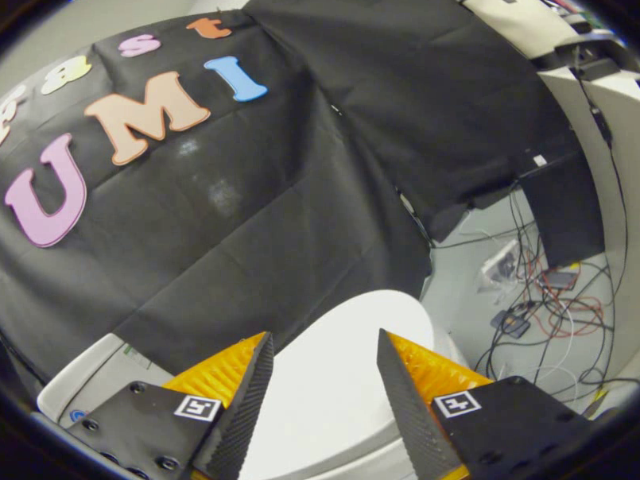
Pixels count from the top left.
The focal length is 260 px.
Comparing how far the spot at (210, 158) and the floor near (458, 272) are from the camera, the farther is the floor near (458, 272).
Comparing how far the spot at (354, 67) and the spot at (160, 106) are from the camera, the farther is the spot at (354, 67).
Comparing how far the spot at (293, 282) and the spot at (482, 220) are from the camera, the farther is the spot at (482, 220).
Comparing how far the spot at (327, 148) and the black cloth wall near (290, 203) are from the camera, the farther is the spot at (327, 148).
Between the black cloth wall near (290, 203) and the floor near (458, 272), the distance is 69.2 centimetres.
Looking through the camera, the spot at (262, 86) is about 87.9 centimetres away.
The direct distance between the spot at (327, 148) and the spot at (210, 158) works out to 47.9 centimetres.
